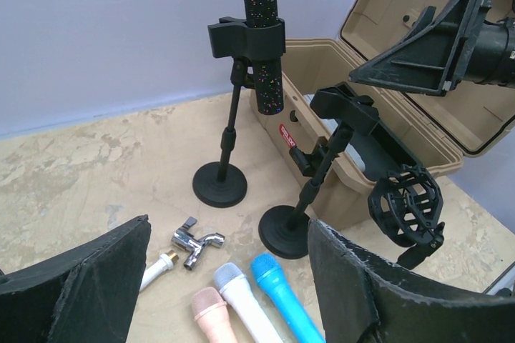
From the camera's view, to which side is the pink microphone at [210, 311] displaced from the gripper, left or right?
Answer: left
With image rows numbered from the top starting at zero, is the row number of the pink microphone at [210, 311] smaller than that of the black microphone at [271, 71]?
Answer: no
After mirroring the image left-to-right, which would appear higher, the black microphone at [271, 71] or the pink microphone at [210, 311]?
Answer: the black microphone
